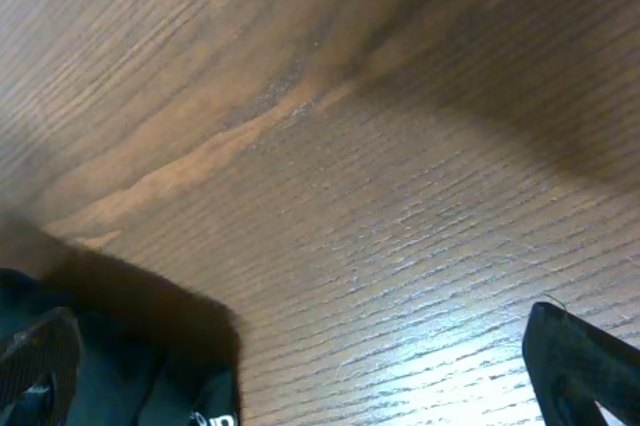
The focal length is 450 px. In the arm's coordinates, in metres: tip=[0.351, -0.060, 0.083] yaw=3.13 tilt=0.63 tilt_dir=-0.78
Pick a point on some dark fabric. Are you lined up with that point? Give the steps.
Dark fabric: at (146, 387)
Spot straight below the gripper: (411, 263)
Error right in the picture ≈ -0.121 m
Error up in the picture ≈ -0.067 m
Picture right, in the arm's axes = (cos(yaw), sin(yaw)) = (cos(3.13), sin(3.13)) = (-1.000, 0.012)
Picture up, in the arm's axes = (-sin(yaw), cos(yaw)) = (-0.012, -1.000)
Move = error right × picture right + error up × picture up = -0.121 × (-1.000, 0.012) + (-0.067) × (-0.012, -1.000) = (0.122, 0.066) m
New position = tip + move = (0.351, -0.060) + (0.122, 0.066) = (0.473, 0.006) m
Distance to move = √(0.122² + 0.066²) = 0.139 m
Lined up (within 0.02 m)? 0.139 ≥ 0.02, so no
